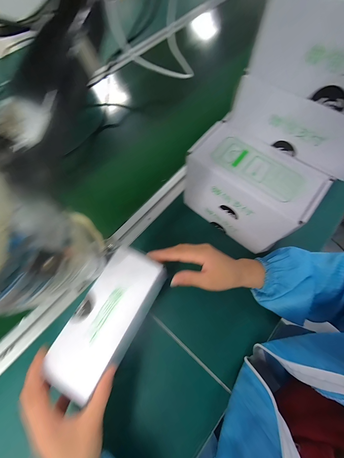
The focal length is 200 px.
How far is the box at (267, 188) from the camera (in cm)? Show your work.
Opposite edges: (191, 146), (307, 222)
Physical span ≈ 23.9 cm
Span in the image = √((307 - 191)² + (222 - 146)²) = 139 px
Depth = focal length × physical span / span in the image = 200 × 23.9 / 139 = 34.4 cm
